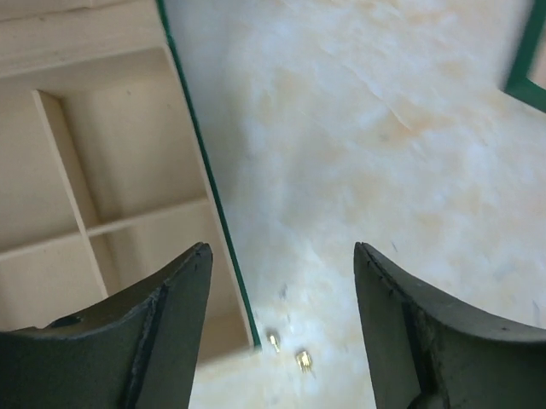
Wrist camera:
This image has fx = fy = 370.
Where does the small tan wooden compartment tray near (50, 219) sit, left or right, with respect to the gripper? Answer in a sentence.
Aligning the TCP with the small tan wooden compartment tray near (50, 219) requires a shift to the left.
How far forward, along the gripper's axis, is the small tan wooden compartment tray near (50, 219) from the tips of the jaws in metres? Answer in a sentence.
Depth-wise, along the approach, the small tan wooden compartment tray near (50, 219) lies in front of the fingers by 0.055 meters.
